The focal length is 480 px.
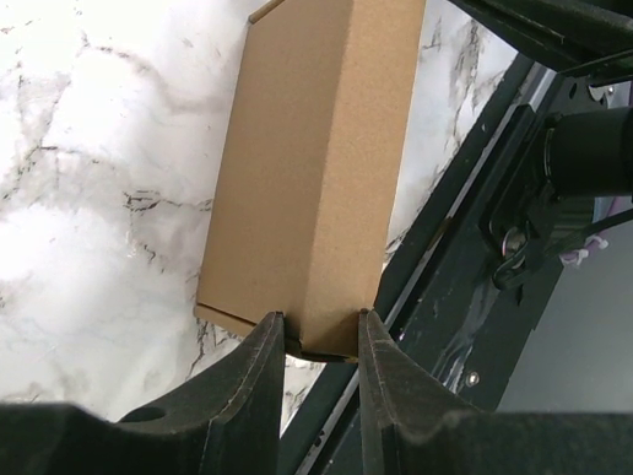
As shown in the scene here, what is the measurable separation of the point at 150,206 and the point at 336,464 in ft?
0.559

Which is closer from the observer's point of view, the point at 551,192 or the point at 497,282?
the point at 497,282

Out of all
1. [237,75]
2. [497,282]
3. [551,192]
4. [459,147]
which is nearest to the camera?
[237,75]

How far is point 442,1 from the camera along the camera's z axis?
29.1 cm

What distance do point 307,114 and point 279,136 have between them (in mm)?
17

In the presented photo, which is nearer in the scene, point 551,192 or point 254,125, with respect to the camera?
point 254,125

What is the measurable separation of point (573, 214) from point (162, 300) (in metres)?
0.328

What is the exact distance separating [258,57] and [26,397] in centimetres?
15.3

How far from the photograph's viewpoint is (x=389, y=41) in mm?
148

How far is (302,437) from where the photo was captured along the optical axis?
0.813 ft

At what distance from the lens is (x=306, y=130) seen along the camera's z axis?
0.504ft

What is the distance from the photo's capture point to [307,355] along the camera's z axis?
0.139 meters

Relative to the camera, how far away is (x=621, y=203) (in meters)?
0.430

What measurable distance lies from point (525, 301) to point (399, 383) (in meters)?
0.309

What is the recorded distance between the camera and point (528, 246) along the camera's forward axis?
1.122ft

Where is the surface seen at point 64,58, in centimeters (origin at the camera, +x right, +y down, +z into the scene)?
(-8.8, -6.2, 17.4)

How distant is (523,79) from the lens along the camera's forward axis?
353 mm

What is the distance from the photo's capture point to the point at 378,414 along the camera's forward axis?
7.2 cm

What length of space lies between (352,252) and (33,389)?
0.124 m

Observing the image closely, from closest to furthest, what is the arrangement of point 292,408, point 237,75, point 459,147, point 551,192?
1. point 237,75
2. point 292,408
3. point 459,147
4. point 551,192

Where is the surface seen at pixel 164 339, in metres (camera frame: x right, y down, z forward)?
(-0.062, 0.042, 0.198)

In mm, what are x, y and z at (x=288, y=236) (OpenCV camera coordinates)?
(-8, 0, 150)

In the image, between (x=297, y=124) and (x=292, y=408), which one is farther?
(x=292, y=408)
